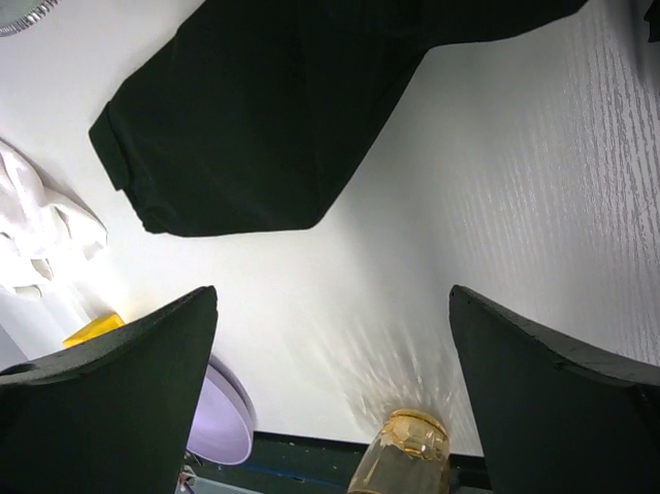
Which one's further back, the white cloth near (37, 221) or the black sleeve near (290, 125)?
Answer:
Farther: the white cloth
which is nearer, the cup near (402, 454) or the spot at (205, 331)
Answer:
The spot at (205, 331) is nearer.
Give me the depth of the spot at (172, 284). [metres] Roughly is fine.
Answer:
Its depth is about 0.44 metres.
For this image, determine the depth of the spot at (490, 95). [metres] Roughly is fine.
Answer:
Roughly 0.22 metres from the viewpoint.
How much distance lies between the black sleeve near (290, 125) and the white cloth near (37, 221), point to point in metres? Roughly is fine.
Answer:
Roughly 0.36 metres.
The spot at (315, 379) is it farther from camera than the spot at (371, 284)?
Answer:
yes
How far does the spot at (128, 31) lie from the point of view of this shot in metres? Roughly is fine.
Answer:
About 0.30 metres from the camera.
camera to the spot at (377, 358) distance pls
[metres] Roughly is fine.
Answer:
Its depth is about 0.36 metres.
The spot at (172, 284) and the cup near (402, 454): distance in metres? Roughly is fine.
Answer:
~0.29 metres
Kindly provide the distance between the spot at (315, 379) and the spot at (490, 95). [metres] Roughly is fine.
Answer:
It's about 0.31 metres.
